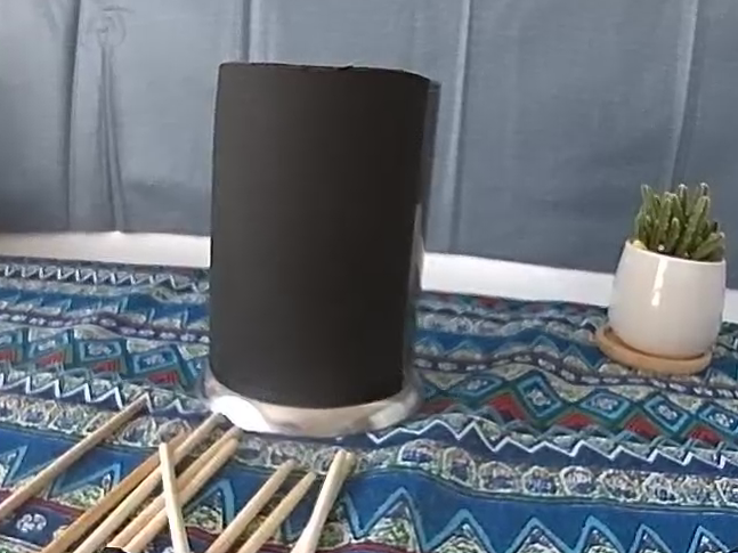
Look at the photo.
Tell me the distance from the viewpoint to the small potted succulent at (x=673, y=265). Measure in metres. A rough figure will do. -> The small potted succulent at (x=673, y=265) sits about 0.42 m away.
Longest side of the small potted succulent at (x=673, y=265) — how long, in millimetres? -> It's 109 mm long.
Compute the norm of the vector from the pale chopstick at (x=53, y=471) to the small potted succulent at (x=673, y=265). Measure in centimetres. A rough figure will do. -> About 36 cm, straight-line.
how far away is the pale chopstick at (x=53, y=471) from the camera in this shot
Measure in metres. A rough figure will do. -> Somewhere near 0.25 m.
